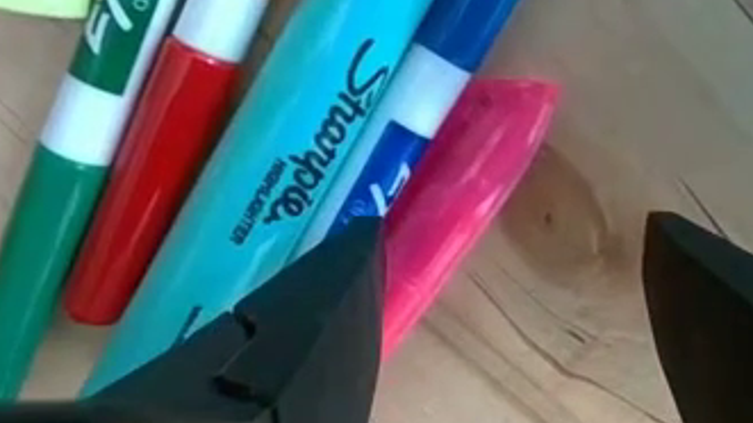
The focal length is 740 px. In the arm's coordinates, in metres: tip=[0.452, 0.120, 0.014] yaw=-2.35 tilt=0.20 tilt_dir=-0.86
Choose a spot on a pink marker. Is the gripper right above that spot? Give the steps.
Pink marker: at (467, 208)
Spot straight below the gripper: (506, 217)
Error right in the image ≈ -0.007 m
Error up in the image ≈ 0.004 m
Image right, in the arm's axes = (cos(yaw), sin(yaw)) = (cos(-2.35), sin(-2.35)) = (-0.703, -0.711)
Image up, in the arm's axes = (-sin(yaw), cos(yaw)) = (0.711, -0.703)
Move = error right * image right + error up * image up = -0.007 * (-0.703, -0.711) + 0.004 * (0.711, -0.703) = (0.008, 0.002) m
Goal = tip + move = (0.452, 0.120) + (0.008, 0.002) = (0.460, 0.122) m
Length of the move = sqrt(0.008^2 + 0.002^2) = 0.008 m
Lined up (within 0.02 m)? 0.008 < 0.02, so yes
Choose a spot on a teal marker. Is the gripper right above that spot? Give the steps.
Teal marker: at (337, 117)
Spot straight below the gripper: (506, 217)
Error right in the image ≈ -0.026 m
Error up in the image ≈ 0.019 m
Image right, in the arm's axes = (cos(yaw), sin(yaw)) = (cos(-2.35), sin(-2.35)) = (-0.703, -0.711)
Image up, in the arm's axes = (-sin(yaw), cos(yaw)) = (0.711, -0.703)
Move = error right * image right + error up * image up = -0.026 * (-0.703, -0.711) + 0.019 * (0.711, -0.703) = (0.032, 0.005) m
Goal = tip + move = (0.452, 0.120) + (0.032, 0.005) = (0.484, 0.125) m
Length of the move = sqrt(0.032^2 + 0.005^2) = 0.032 m
Lined up (within 0.02 m)? 0.032 >= 0.02, so no
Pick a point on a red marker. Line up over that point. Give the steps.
Red marker: at (201, 94)
Spot straight below the gripper: (506, 217)
Error right in the image ≈ -0.047 m
Error up in the image ≈ 0.022 m
Image right, in the arm's axes = (cos(yaw), sin(yaw)) = (cos(-2.35), sin(-2.35)) = (-0.703, -0.711)
Image up, in the arm's axes = (-sin(yaw), cos(yaw)) = (0.711, -0.703)
Move = error right * image right + error up * image up = -0.047 * (-0.703, -0.711) + 0.022 * (0.711, -0.703) = (0.049, 0.018) m
Goal = tip + move = (0.452, 0.120) + (0.049, 0.018) = (0.501, 0.138) m
Length of the move = sqrt(0.049^2 + 0.018^2) = 0.052 m
Lined up to begin with (within 0.02 m)? 0.052 >= 0.02, so no
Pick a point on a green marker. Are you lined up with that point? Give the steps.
Green marker: at (87, 128)
Spot straight below the gripper: (506, 217)
Error right in the image ≈ -0.064 m
Error up in the image ≈ 0.017 m
Image right, in the arm's axes = (cos(yaw), sin(yaw)) = (cos(-2.35), sin(-2.35)) = (-0.703, -0.711)
Image up, in the arm's axes = (-sin(yaw), cos(yaw)) = (0.711, -0.703)
Move = error right * image right + error up * image up = -0.064 * (-0.703, -0.711) + 0.017 * (0.711, -0.703) = (0.057, 0.034) m
Goal = tip + move = (0.452, 0.120) + (0.057, 0.034) = (0.509, 0.154) m
Length of the move = sqrt(0.057^2 + 0.034^2) = 0.066 m
Lined up (within 0.02 m)? 0.066 >= 0.02, so no
